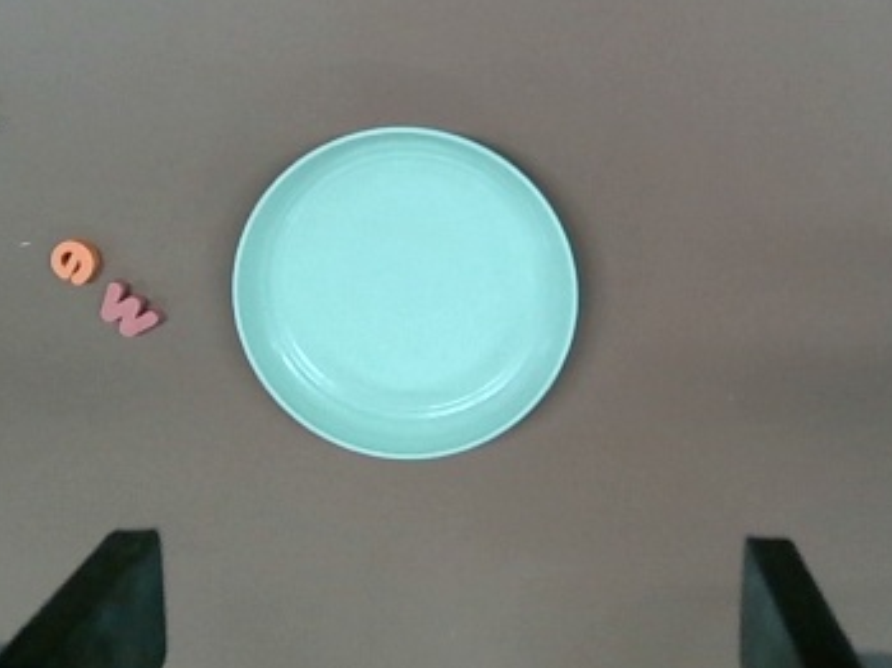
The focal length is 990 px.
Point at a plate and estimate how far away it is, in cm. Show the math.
Position in the image: (403, 279)
Edge pixels: (233, 293), (577, 293)
Apparent span = 577 - 233 = 344 px
True span ≈ 19.9 cm
Depth = focal length × true span / apparent span = 990 × 19.9 / 344 = 57.3 cm
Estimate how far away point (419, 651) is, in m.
0.64
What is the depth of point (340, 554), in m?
0.63
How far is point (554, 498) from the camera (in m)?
0.62
